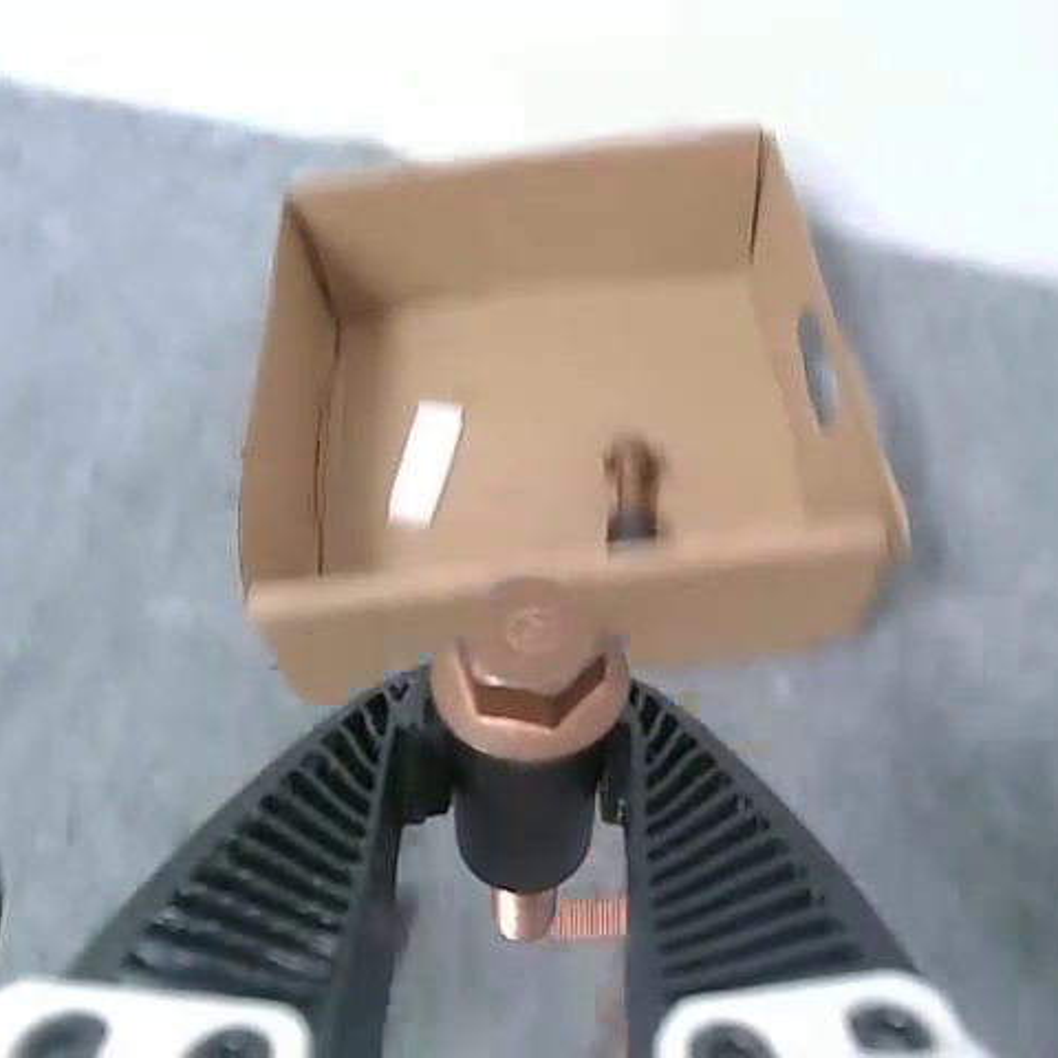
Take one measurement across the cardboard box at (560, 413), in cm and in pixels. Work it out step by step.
Actual span ~ 19.9 cm
Endpoints: (246, 449), (859, 380)
Span in pixels = sqrt((859 - 246)**2 + (449 - 380)**2) = 617 px
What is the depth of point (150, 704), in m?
0.341
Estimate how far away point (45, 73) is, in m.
0.540
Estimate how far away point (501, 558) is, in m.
0.361
